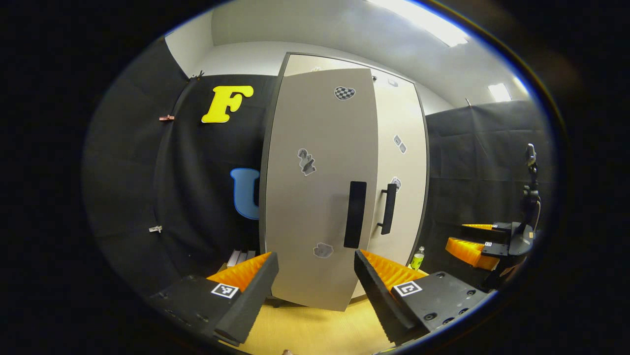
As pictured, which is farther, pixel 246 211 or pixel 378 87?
pixel 246 211

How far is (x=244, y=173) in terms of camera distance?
0.778 meters

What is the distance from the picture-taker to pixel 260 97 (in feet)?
2.483

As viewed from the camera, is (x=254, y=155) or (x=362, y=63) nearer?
(x=362, y=63)

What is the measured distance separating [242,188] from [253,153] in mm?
222

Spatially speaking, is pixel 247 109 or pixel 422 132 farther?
pixel 247 109

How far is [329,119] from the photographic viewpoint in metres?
0.314

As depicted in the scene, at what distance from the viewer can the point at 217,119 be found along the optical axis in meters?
0.690

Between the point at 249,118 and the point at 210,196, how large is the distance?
1.754 feet

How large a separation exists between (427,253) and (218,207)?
4.523ft

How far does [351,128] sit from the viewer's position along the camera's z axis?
0.986ft

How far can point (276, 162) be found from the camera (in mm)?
349

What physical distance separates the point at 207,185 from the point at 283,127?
0.644 meters

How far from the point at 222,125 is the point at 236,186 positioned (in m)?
0.392

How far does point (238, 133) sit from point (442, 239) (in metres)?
1.447

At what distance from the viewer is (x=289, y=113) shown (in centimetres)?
34.3

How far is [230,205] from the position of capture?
2.501ft

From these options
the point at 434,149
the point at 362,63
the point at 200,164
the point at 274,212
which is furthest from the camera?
the point at 434,149

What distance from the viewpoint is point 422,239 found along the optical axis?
85.6 centimetres

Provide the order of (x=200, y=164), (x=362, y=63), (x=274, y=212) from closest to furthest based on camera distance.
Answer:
(x=274, y=212)
(x=362, y=63)
(x=200, y=164)

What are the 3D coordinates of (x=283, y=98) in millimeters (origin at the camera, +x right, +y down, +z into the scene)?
(-82, -237, 351)

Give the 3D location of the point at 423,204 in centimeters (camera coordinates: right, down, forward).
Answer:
(38.2, 9.8, 45.7)

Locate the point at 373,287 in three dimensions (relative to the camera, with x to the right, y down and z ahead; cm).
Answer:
(4.0, 8.3, 7.7)
